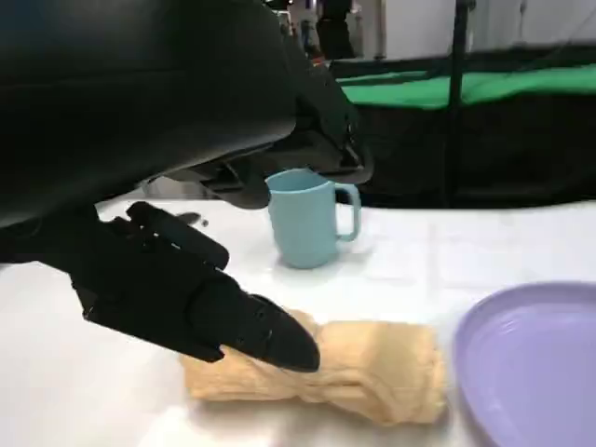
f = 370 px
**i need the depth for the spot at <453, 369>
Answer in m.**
0.269 m

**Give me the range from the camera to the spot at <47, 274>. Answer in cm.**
51.0 cm

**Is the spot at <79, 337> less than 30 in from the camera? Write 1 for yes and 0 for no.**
1

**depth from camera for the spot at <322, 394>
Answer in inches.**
8.7 in

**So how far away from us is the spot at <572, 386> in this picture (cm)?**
23.9 cm

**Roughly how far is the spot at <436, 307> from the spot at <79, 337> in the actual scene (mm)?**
353 mm

